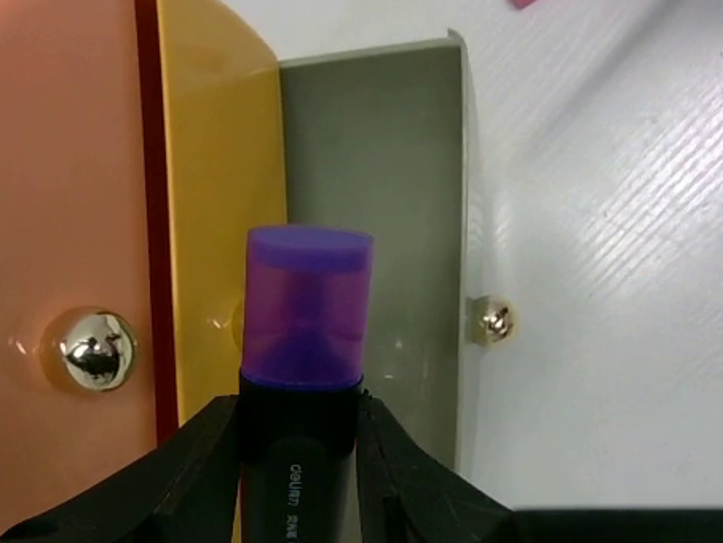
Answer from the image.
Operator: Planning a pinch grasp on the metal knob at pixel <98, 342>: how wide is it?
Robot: 17 millimeters
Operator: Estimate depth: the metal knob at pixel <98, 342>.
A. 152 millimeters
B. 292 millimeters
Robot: A. 152 millimeters
